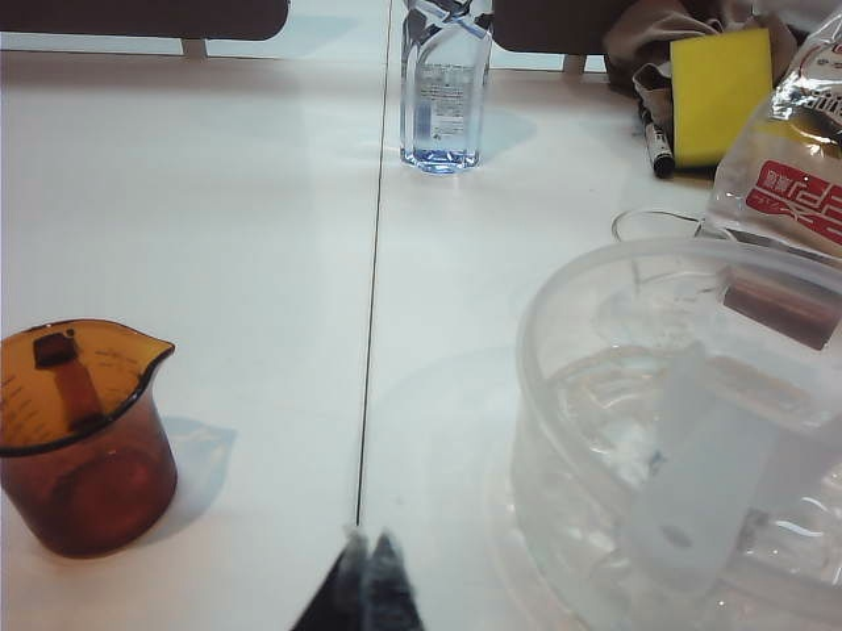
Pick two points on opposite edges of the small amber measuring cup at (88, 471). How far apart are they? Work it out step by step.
Physical size: about 8.0 cm
Endpoints: (88, 320), (88, 556)
Size in pixels = 556 - 320 = 236 px
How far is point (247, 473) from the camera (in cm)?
23.5
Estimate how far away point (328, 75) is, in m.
0.606
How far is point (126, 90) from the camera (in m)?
0.549
